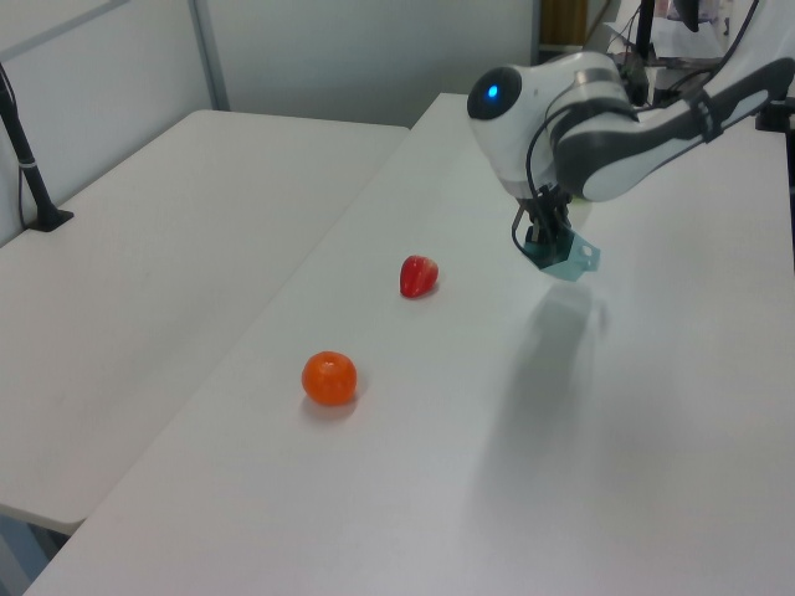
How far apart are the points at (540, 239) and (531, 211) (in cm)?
4.7
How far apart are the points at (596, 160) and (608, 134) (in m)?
0.03
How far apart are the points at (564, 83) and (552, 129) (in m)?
0.05
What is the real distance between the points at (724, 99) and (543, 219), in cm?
31.8
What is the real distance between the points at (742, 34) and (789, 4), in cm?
4.8
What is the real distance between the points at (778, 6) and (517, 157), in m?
0.30
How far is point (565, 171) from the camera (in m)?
0.83
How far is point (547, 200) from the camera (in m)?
1.00
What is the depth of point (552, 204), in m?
1.01
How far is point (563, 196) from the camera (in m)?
1.02
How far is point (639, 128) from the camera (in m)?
0.81
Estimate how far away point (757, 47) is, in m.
0.76
